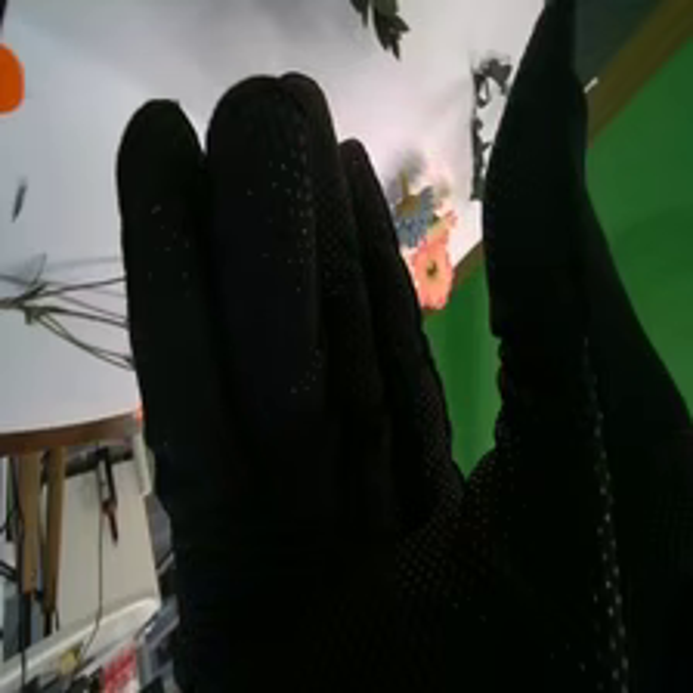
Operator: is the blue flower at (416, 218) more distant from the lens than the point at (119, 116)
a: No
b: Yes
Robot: b
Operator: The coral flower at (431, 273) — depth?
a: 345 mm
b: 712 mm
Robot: a
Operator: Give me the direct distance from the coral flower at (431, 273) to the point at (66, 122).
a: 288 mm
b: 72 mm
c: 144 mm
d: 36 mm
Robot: a
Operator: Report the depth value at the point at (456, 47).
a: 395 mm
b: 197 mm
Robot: b
